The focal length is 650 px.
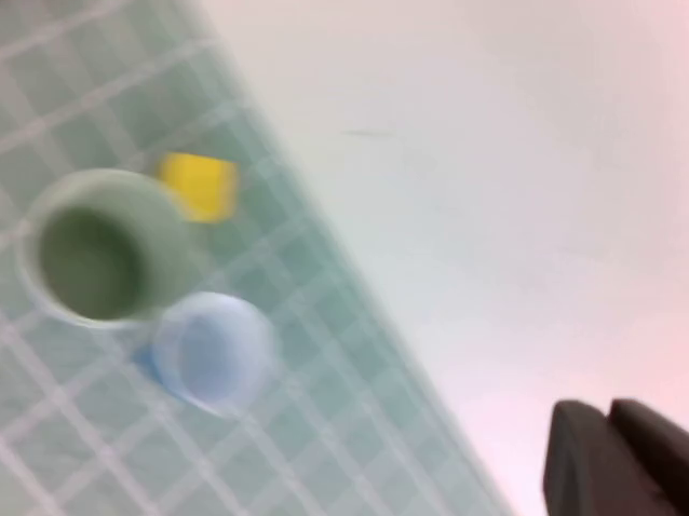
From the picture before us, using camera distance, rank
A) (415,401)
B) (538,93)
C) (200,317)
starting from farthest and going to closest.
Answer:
(415,401) > (538,93) > (200,317)

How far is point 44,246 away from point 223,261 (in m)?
0.118

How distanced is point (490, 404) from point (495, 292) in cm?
9.6

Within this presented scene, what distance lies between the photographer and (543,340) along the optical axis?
47.5cm

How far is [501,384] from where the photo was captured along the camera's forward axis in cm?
49.9

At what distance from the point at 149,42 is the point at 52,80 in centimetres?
7.5

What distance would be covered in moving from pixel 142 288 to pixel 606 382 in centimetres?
32.5

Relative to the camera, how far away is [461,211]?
47.9 cm

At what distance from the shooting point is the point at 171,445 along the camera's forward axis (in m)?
0.431

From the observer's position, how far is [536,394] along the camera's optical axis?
0.487m

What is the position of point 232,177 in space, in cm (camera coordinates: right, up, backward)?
(-8.3, 6.0, -48.5)

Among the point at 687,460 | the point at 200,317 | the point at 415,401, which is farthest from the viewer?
the point at 415,401

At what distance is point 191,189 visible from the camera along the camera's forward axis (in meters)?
0.438

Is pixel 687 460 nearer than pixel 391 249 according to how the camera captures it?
Yes

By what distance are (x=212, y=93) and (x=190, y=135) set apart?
39 millimetres

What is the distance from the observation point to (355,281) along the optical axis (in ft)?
1.732

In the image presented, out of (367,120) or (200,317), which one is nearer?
(200,317)

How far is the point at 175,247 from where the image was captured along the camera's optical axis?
390 mm

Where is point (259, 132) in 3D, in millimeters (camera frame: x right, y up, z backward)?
(-65, 97, -503)

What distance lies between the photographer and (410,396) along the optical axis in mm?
543

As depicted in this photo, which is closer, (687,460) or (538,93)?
(687,460)

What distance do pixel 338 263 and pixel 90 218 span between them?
19.3 cm

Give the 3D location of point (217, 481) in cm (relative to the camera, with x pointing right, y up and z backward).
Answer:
(-8.6, -15.3, -44.4)
